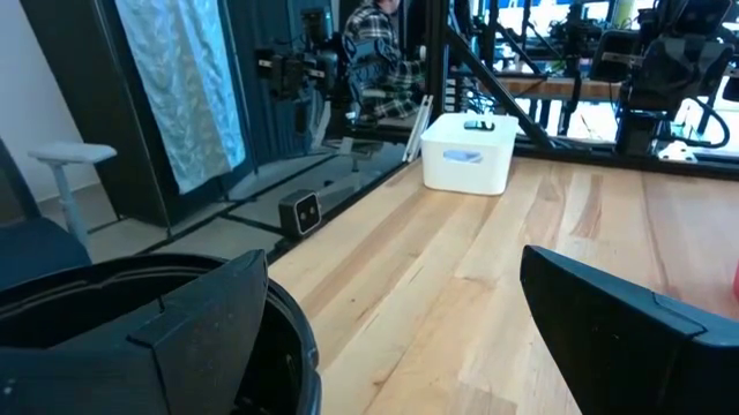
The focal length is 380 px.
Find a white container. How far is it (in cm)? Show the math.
Location: (468, 155)
Edge pixels: (422, 151), (511, 155)
Span in the image = sqrt((511 - 422)^2 + (155 - 151)^2) = 89 px
Real span: about 12.7 cm
Distance = focal length * real span / span in the image = 380 * 12.7 / 89 = 54.2 cm
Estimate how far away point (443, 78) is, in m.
0.742
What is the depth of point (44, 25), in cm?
177.0
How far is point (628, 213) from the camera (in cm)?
49.5
